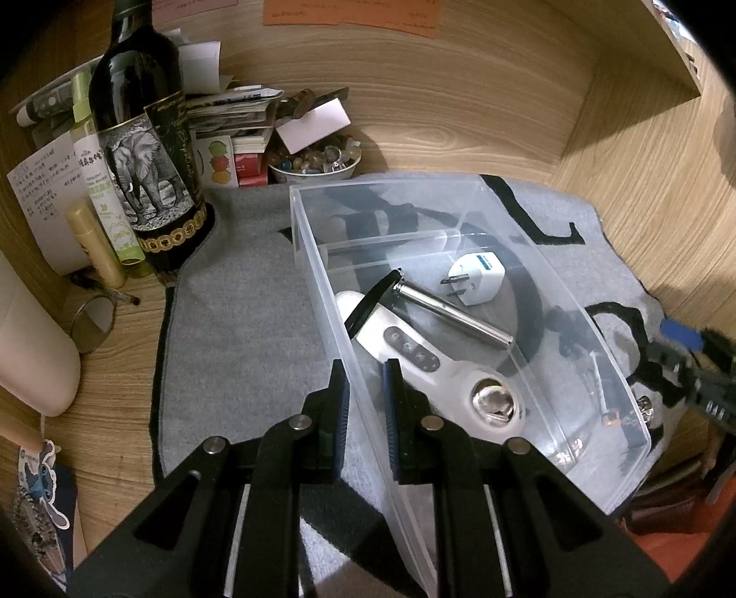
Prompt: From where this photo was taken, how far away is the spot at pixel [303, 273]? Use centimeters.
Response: 22.2

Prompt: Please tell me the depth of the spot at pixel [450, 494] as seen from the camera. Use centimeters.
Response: 5.0

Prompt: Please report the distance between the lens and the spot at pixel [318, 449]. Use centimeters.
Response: 6.9

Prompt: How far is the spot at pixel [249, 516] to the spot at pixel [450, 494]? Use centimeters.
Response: 4.4

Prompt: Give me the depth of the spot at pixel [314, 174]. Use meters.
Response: 0.258

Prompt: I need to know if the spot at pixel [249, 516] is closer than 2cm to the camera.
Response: No.

